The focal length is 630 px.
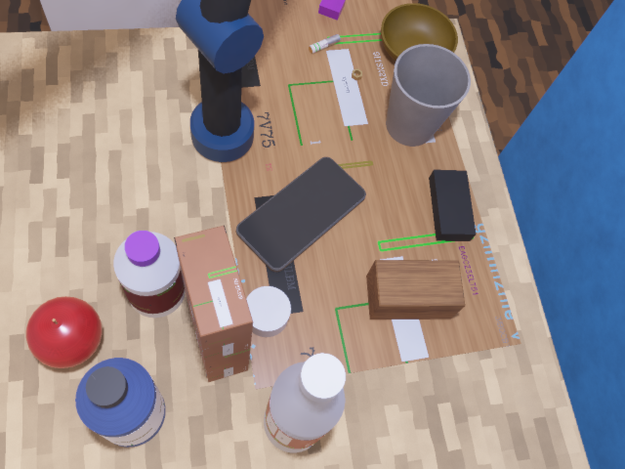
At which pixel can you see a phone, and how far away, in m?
(300,214), 0.720 m

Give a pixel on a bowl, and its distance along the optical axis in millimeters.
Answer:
[416, 28], 854 millimeters

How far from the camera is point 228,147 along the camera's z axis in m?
0.72

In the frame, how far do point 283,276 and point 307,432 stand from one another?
0.23 metres

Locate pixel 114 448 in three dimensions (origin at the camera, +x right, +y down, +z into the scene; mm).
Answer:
(-190, 205, 607)

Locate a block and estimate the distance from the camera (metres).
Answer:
(414, 289), 0.653 metres

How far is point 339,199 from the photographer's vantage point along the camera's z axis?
73.3 cm

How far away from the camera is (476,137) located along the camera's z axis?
803mm

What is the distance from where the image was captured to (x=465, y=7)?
208.7 centimetres

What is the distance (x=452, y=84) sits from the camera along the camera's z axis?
2.435ft

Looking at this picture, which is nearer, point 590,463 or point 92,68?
point 92,68

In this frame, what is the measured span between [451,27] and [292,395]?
56.6 centimetres

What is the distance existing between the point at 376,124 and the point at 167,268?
341mm

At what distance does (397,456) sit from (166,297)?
0.28m

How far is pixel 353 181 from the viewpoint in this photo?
746 millimetres

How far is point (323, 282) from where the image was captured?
2.293 ft

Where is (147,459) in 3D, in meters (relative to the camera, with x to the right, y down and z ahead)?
(-0.158, 0.216, 0.607)

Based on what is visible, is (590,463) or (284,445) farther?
(590,463)

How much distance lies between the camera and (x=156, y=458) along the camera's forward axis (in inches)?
23.93

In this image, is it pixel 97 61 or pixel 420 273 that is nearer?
pixel 420 273
